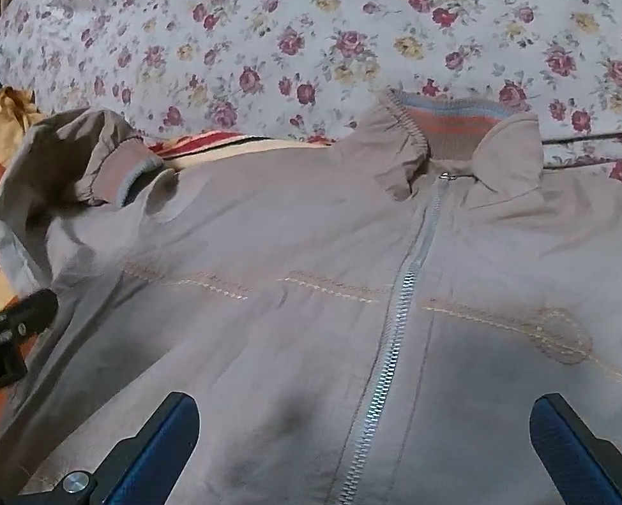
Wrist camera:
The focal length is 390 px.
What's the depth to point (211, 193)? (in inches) Point (211, 193) sits about 12.5in away.
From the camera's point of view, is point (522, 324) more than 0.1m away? yes
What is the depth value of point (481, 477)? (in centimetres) Its depth is about 12.1cm.
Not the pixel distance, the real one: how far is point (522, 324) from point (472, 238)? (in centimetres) Approximately 7.3cm.
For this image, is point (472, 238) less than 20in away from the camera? yes
